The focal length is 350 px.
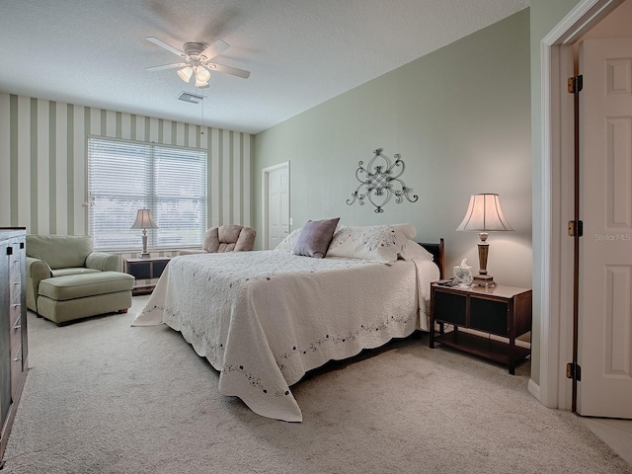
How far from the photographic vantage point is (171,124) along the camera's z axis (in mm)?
5672

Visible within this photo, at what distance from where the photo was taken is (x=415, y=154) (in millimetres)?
3586

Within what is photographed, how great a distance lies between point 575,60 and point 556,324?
4.67 ft

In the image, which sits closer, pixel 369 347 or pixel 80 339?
pixel 369 347

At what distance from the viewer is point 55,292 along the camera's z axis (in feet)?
11.1

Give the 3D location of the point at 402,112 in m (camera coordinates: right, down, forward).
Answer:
(0.93, -1.34, 3.71)

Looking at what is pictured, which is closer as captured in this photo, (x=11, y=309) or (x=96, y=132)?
(x=11, y=309)

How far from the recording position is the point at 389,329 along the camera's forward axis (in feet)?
8.95

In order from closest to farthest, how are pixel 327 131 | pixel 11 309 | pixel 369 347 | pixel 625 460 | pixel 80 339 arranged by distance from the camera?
pixel 625 460, pixel 11 309, pixel 369 347, pixel 80 339, pixel 327 131

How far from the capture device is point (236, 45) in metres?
3.25

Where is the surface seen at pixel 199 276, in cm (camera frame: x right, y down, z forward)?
(-87, 29, 258)

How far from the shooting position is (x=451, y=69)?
3.24 m

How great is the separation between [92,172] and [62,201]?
1.87 feet

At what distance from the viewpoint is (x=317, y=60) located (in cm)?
355

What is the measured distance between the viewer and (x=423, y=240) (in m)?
3.50

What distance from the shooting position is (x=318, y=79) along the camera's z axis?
13.2ft

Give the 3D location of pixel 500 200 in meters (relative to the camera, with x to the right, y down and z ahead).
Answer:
(1.53, -0.30, 2.87)

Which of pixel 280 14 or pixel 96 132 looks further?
pixel 96 132

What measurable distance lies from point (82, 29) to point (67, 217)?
2.88 meters

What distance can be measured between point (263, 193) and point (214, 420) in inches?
190

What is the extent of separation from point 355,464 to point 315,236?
2248mm

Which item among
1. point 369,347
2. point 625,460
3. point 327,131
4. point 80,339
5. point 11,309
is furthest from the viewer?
point 327,131

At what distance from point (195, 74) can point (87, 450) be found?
322 cm
